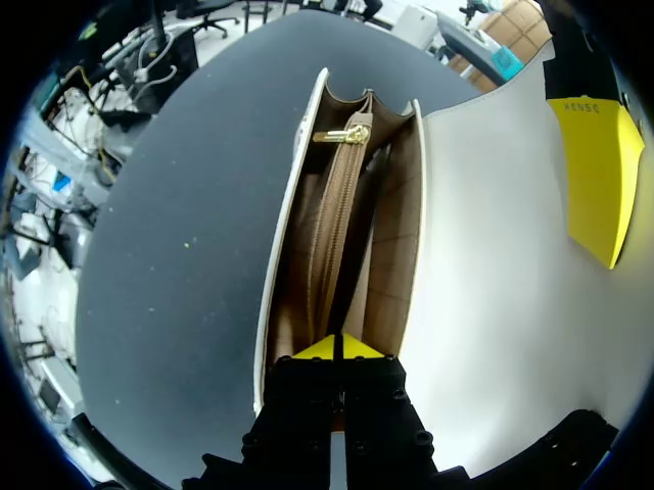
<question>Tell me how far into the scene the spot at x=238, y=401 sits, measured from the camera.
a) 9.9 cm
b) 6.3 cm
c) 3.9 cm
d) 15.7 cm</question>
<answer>d</answer>
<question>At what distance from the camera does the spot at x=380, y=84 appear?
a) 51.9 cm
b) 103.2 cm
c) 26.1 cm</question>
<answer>c</answer>
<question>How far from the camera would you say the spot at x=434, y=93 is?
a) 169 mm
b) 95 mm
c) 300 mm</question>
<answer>c</answer>
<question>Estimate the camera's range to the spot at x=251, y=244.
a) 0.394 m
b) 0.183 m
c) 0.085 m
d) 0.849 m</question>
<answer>b</answer>
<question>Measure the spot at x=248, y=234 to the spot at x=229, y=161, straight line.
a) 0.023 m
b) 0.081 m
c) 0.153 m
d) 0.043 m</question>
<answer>b</answer>
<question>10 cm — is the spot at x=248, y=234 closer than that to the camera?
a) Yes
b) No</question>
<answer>b</answer>
